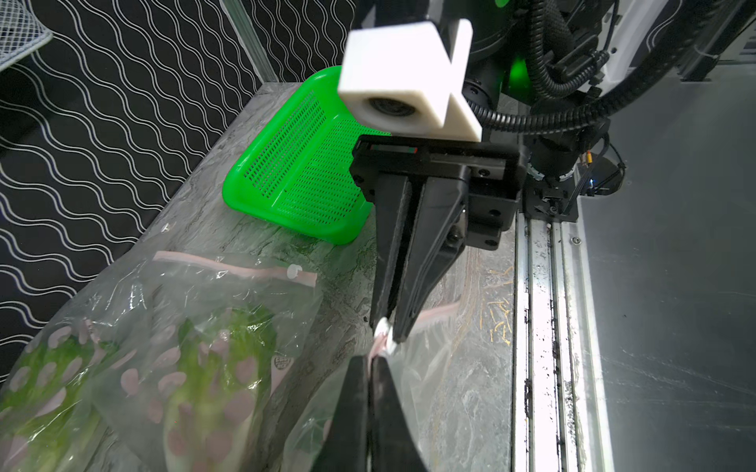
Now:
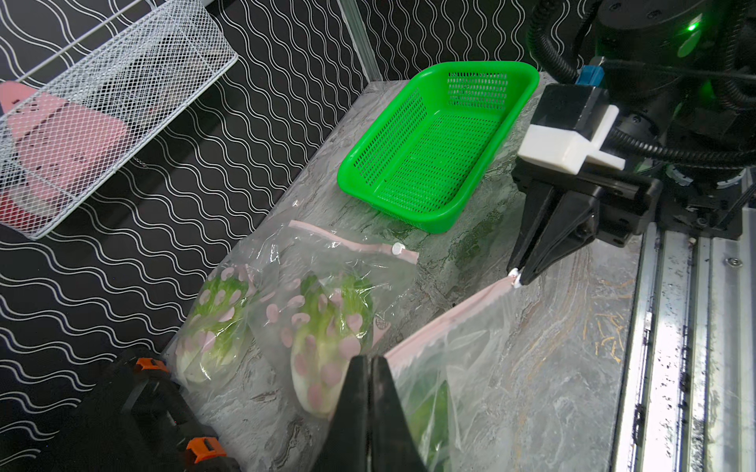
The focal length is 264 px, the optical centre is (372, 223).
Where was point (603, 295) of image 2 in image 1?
[492, 284]
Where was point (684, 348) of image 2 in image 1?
[552, 320]
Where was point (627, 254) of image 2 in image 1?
[506, 244]
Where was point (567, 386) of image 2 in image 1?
[471, 378]
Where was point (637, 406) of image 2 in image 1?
[525, 381]
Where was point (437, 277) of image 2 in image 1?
[346, 290]
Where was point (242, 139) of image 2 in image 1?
[82, 147]
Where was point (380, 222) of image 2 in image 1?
[281, 238]
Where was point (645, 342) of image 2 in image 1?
[526, 321]
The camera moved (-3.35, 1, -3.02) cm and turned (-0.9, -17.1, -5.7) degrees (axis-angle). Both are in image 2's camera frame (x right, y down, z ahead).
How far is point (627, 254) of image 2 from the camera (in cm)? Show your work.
Match in image 1: (506, 244)
Lens distortion: small
With the camera's turn undone = (506, 244) rotated by (0.9, 17.1, 5.7) degrees = (623, 265)
Parallax in y = 265 - 254 = 11 px
Pixels from centre = 265 - 223 = 42 px
Depth = (focal length * move down - pixels from centre * move ahead) / parallax = (264 * 1 - 42 * (-3.02)) / 11 = (264 - (-126.84)) / 11 = 390.84 / 11 = 35.5 cm
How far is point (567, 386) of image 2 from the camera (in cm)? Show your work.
Match in image 1: (471, 378)
Lens distortion: small, but non-square pixels can throw off triangulation
Depth ≈ 30.4 cm
